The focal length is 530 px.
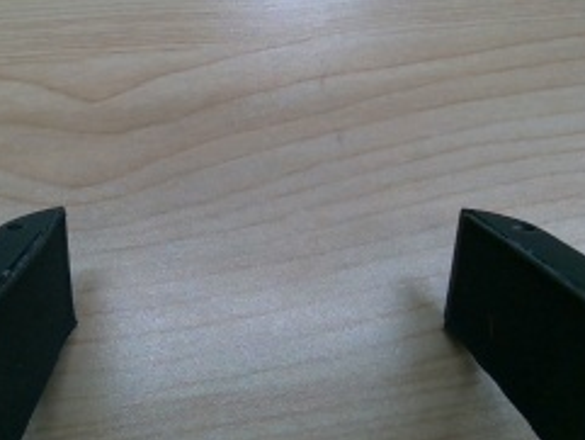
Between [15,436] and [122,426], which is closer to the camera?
[15,436]

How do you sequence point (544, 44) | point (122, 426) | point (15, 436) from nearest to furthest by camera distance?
1. point (15, 436)
2. point (122, 426)
3. point (544, 44)

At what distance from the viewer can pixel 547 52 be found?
16.0cm

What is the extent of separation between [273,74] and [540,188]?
7.3 centimetres

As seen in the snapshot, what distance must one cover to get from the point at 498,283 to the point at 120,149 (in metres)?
0.09

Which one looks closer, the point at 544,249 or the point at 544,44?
the point at 544,249

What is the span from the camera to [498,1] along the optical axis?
16.8cm

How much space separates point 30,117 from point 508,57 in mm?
132

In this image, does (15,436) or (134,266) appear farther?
(134,266)

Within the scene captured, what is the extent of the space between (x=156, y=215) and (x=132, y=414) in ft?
0.14

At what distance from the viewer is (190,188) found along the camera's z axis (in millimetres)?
125

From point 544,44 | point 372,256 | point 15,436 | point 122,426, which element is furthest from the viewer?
point 544,44

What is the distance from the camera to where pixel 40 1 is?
0.15 m

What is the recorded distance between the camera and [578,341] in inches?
2.87

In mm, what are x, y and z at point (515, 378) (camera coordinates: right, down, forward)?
(33, 24, 85)

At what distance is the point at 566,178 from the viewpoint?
14.0 cm

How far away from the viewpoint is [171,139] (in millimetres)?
131

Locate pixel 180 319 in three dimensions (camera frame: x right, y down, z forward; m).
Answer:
(-0.024, 0.021, 0.110)

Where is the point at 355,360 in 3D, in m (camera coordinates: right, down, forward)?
(0.012, 0.029, 0.112)

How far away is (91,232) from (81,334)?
24 mm

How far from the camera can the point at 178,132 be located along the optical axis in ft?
0.43

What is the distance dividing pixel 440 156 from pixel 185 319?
0.07 m

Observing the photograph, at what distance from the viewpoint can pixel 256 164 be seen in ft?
0.43
